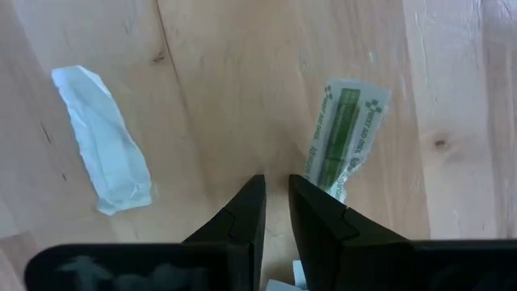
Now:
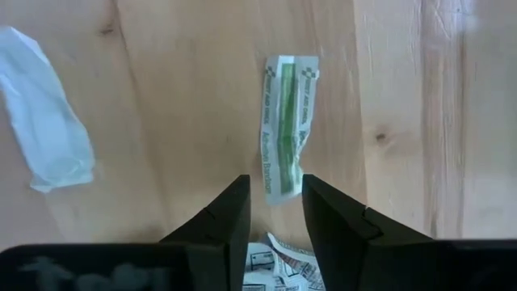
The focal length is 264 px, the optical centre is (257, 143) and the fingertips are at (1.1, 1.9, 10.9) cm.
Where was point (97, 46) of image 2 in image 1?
[150, 74]
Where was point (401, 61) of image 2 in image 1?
[459, 59]
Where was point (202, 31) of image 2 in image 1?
[247, 50]
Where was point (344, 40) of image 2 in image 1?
[394, 42]
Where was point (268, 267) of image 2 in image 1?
out of view
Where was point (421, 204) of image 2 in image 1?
[492, 215]
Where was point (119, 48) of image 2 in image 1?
[170, 74]
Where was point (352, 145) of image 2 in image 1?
[408, 155]
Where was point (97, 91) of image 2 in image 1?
[152, 117]
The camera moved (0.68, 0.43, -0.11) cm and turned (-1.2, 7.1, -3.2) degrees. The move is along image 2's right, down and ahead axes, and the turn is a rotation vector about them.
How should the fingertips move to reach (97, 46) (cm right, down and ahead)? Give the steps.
Match in image 1: (150, 74)
Lens distortion: small, but the shift is too small to rely on once the turn is undone
Depth by eye ≈ 9.0 cm
Right of the camera = (x − centre x) × depth ÷ focal length = (97 − 257) × 9.0 ÷ 264 = -5.5 cm
Down from the camera = (y − centre y) × depth ÷ focal length = (46 − 143) × 9.0 ÷ 264 = -3.3 cm
Offset = (right, down, depth) − fingertips = (-5.5, -3.3, 9.0) − (1.1, 1.9, 10.9) = (-6.6, -5.2, -1.9) cm
Between the fingers? no
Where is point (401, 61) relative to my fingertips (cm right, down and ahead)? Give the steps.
Match in image 1: (459, 59)
Lens distortion: small, but the shift is too small to rely on once the turn is undone
Depth by eye ≈ 11.5 cm
Right of the camera = (x − centre x) × depth ÷ focal length = (401 − 257) × 11.5 ÷ 264 = 6.3 cm
Down from the camera = (y − centre y) × depth ÷ focal length = (61 − 143) × 11.5 ÷ 264 = -3.6 cm
Offset = (right, down, depth) − fingertips = (6.3, -3.6, 11.5) − (1.1, 1.9, 10.9) = (5.2, -5.5, 0.6) cm
Between the fingers? no
